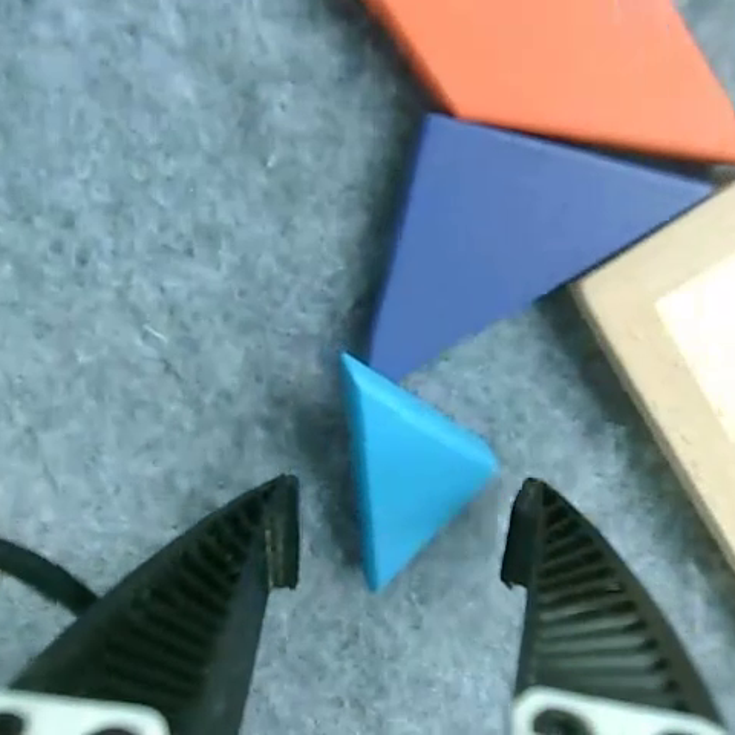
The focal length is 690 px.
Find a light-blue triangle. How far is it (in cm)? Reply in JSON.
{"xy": [411, 466], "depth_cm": 11.4}
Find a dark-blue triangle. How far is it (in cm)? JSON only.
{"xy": [501, 230], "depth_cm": 11.0}
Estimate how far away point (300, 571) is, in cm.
13.1
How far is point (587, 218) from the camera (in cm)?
10.9
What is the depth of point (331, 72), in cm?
11.3
